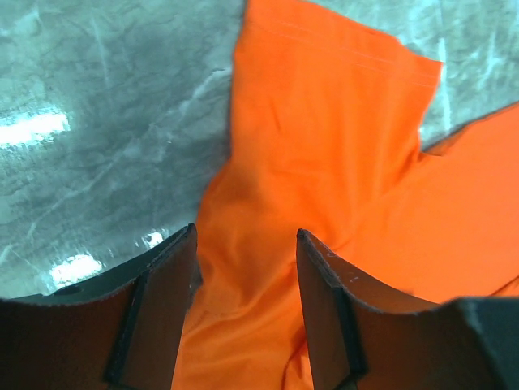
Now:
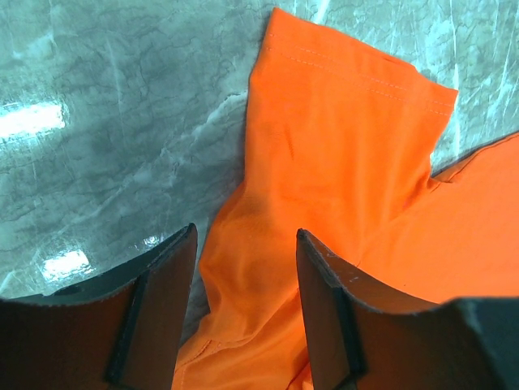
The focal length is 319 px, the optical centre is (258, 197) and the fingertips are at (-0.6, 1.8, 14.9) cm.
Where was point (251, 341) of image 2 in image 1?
[247, 314]
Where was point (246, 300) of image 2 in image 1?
[240, 272]
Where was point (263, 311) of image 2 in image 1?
[258, 284]
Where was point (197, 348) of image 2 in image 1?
[192, 319]
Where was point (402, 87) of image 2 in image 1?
[386, 60]
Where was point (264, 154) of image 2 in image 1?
[251, 129]
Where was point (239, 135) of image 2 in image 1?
[226, 110]
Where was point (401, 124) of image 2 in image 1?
[387, 97]
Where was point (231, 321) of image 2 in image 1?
[225, 292]
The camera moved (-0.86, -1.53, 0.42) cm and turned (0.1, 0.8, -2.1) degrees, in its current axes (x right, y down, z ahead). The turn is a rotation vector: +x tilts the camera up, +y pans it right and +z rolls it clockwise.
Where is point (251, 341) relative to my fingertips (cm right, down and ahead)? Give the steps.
Same point in image 1: (247, 314)
Lens distortion: small
With the camera's turn undone = (247, 314) rotated by (-0.1, -0.8, 2.1) degrees = (238, 314)
Disparity in y = 314 - 341 = -27 px
Pixels from centre = 314 - 197 = 117 px
Depth = (focal length · move down - pixels from centre · move ahead) / disparity = (319 · (-1.53) - 117 · 0.42) / (-27) = (-488.07 - 49.14) / (-27) = -537.21 / (-27) = 19.9 cm
Right of the camera = (x - centre x) · depth / focal length = (251 - 258) · 19.9 / 319 = -0.4 cm
Down from the camera = (y - centre y) · depth / focal length = (341 - 197) · 19.9 / 319 = 9.0 cm
From the fingertips = (right, down, depth) - fingertips = (-0.4, 9.0, 19.9) - (-0.6, 1.8, 14.9) = (0.2, 7.2, 5.0) cm
Between the fingers? no
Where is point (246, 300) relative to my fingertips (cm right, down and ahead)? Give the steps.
Same point in image 1: (240, 272)
Lens distortion: small
With the camera's turn undone = (240, 272) rotated by (-0.1, -0.8, 2.1) degrees = (233, 272)
Disparity in y = 272 - 300 = -28 px
Pixels from centre = 272 - 197 = 75 px
Depth = (focal length · move down - pixels from centre · move ahead) / disparity = (319 · (-1.53) - 75 · 0.42) / (-28) = (-488.07 - 31.5) / (-28) = -519.57 / (-28) = 18.6 cm
Right of the camera = (x - centre x) · depth / focal length = (246 - 258) · 18.6 / 319 = -0.7 cm
Down from the camera = (y - centre y) · depth / focal length = (300 - 197) · 18.6 / 319 = 6.0 cm
From the fingertips = (right, down, depth) - fingertips = (-0.7, 6.0, 18.6) - (-0.6, 1.8, 14.9) = (-0.1, 4.2, 3.7) cm
Between the fingers? no
